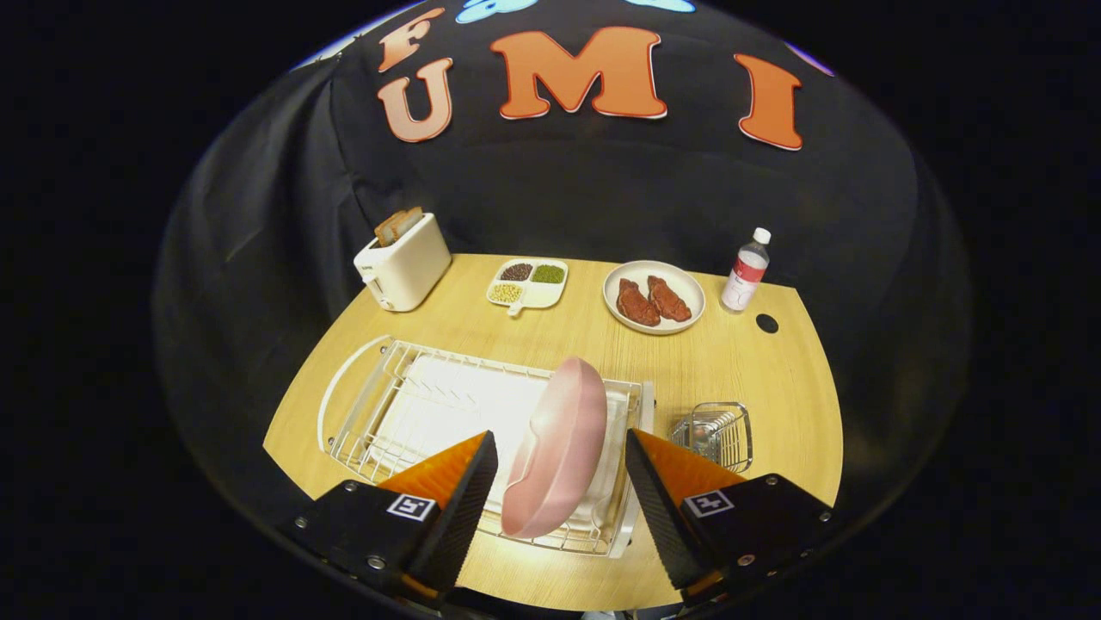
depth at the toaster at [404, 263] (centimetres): 46.7
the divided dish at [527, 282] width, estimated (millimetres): 150
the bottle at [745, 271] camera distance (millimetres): 388
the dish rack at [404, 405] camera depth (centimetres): 37.9
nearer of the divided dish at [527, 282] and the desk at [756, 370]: desk
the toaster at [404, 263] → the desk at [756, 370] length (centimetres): 65.0
